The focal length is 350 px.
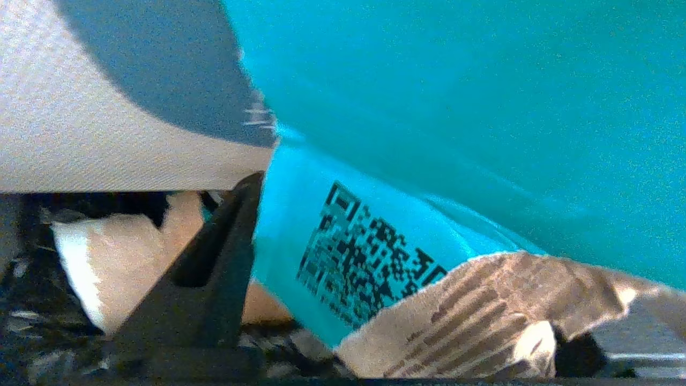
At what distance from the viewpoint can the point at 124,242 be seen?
24.3cm

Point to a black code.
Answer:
(365, 252)
